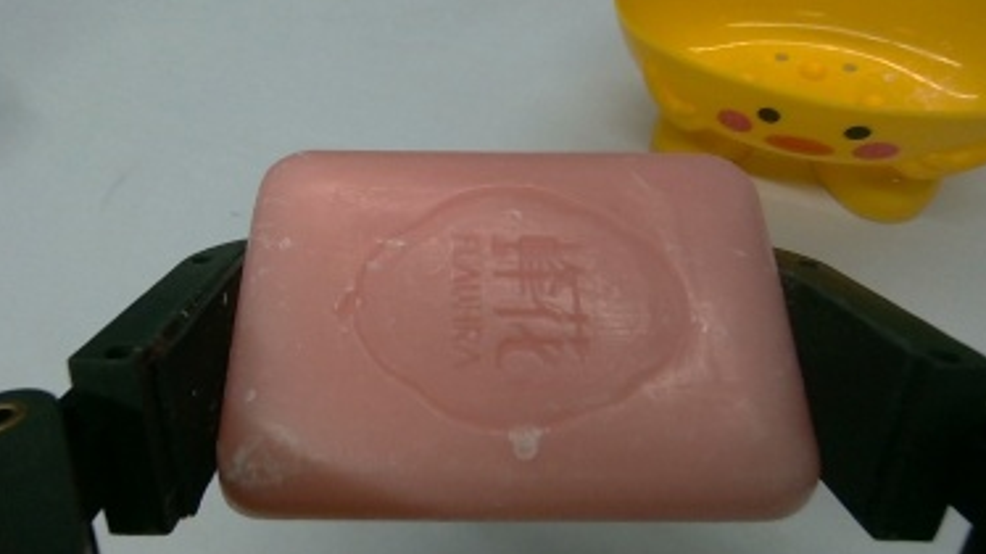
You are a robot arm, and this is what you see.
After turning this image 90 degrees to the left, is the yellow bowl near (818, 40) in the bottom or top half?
top

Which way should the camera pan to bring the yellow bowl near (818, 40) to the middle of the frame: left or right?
right

